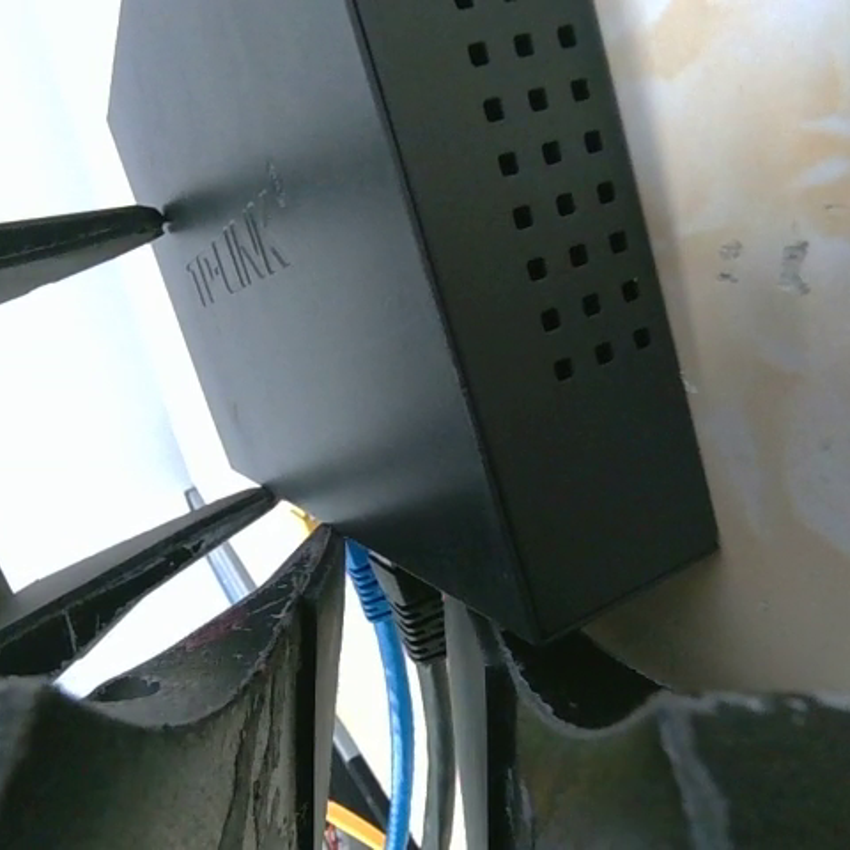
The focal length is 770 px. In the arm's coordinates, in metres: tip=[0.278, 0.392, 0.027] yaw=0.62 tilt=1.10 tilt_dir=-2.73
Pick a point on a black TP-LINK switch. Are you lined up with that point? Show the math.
Black TP-LINK switch: at (369, 142)
Where the gripper would land if it went straight down: (445, 516)
Offset right in the image ≈ 0.027 m (measured parallel to the ground, though from here the point appears left of the landing spot)
Offset up in the image ≈ 0.086 m
Image right, in the arm's axes = (cos(yaw), sin(yaw)) = (cos(0.62), sin(0.62)) = (0.814, 0.581)
Image up, in the arm's axes = (-sin(yaw), cos(yaw)) = (-0.581, 0.814)
Move = offset right × image right + offset up × image up = 0.027 × (0.814, 0.581) + 0.086 × (-0.581, 0.814) = (-0.028, 0.086) m
New position = tip + move = (0.278, 0.392) + (-0.028, 0.086) = (0.250, 0.478) m
Length of the move = √((-0.028)² + 0.086²) = 0.090 m
Lined up (within 0.02 m)? 0.090 ≥ 0.02, so no
